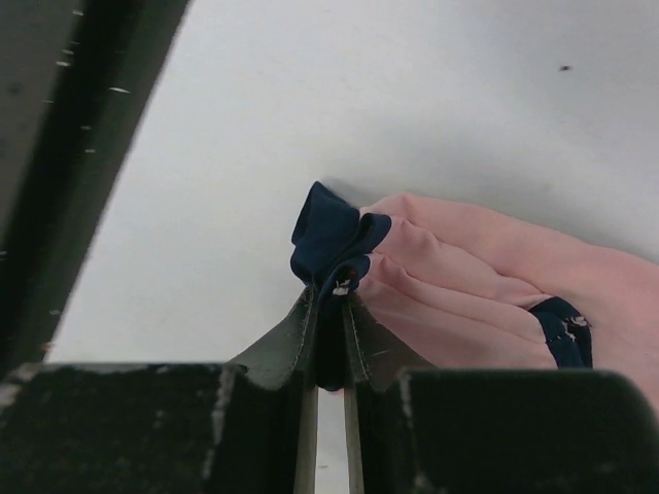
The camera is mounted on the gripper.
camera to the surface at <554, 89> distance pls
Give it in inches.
5.5 in
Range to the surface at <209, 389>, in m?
0.034 m
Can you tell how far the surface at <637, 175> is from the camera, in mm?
142 mm
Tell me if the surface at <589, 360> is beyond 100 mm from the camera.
yes
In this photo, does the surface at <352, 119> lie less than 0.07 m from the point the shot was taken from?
no
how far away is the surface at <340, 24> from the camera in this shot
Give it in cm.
14.3 cm
